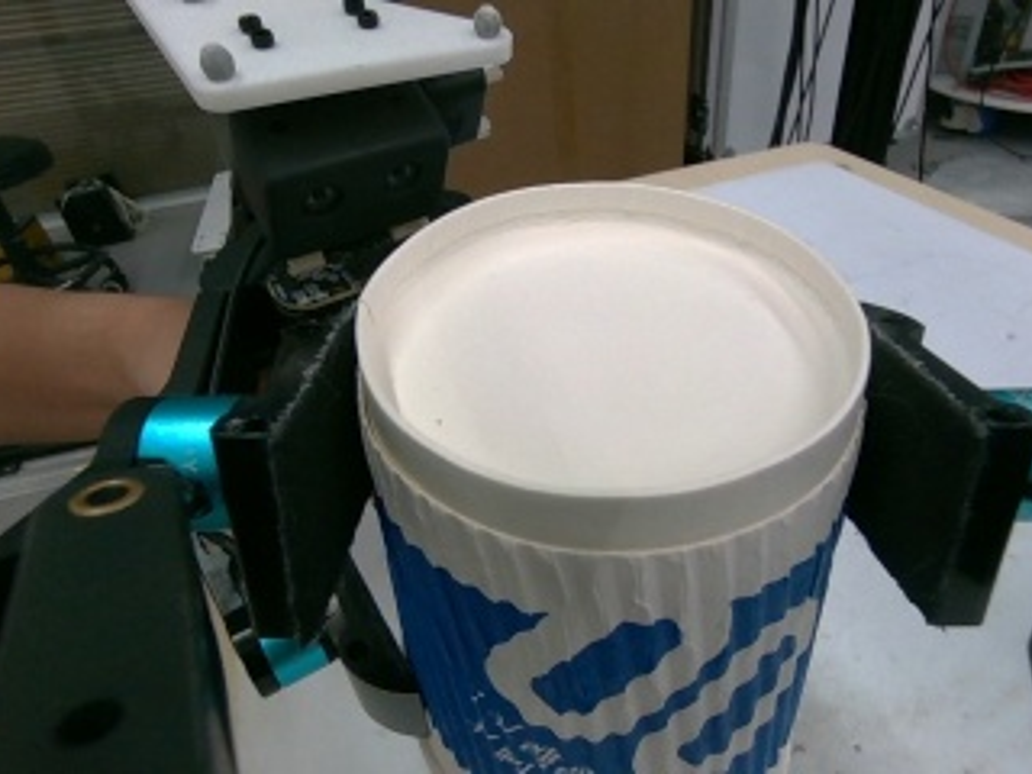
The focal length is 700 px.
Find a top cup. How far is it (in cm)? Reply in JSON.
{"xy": [617, 346], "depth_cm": 8.3}
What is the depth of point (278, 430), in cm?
7.0
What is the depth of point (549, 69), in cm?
181.0
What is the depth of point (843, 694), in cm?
22.9
